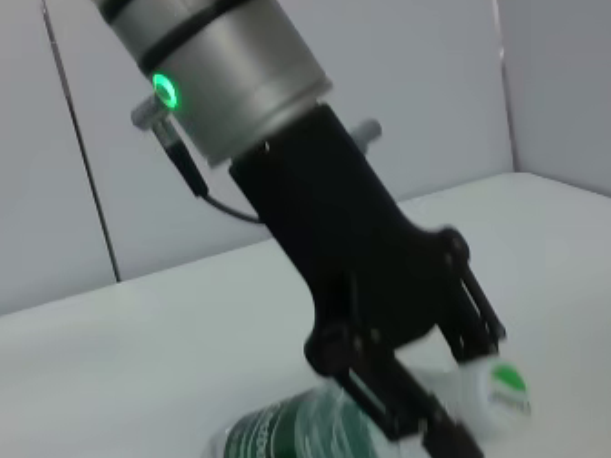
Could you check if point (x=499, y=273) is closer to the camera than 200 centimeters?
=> Yes.
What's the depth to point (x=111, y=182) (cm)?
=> 95.7 centimeters.
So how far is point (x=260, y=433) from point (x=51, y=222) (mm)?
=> 513 millimeters.
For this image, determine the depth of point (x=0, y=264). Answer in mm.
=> 941 millimeters.
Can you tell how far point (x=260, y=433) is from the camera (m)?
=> 0.484 meters.
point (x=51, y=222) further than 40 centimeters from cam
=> Yes.
